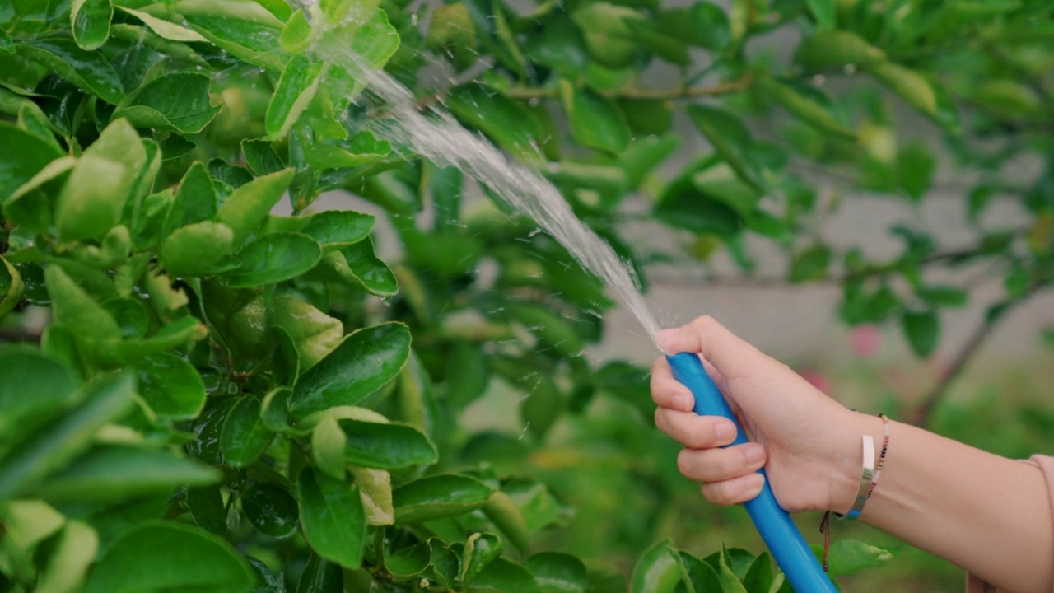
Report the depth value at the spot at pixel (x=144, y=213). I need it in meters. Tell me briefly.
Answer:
That's 0.919 meters.
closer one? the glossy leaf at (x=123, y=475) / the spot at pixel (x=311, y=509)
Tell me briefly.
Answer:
Looks like the glossy leaf at (x=123, y=475).
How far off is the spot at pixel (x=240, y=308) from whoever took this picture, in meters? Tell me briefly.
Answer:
0.991 meters or so.
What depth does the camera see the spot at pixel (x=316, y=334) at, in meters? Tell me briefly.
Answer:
1.000 meters from the camera.
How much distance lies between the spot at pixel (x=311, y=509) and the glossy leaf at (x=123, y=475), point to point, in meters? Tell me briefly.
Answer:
Around 0.182 meters, point to point.
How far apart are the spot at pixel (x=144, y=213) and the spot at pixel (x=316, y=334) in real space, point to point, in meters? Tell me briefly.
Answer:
Just about 0.149 meters.
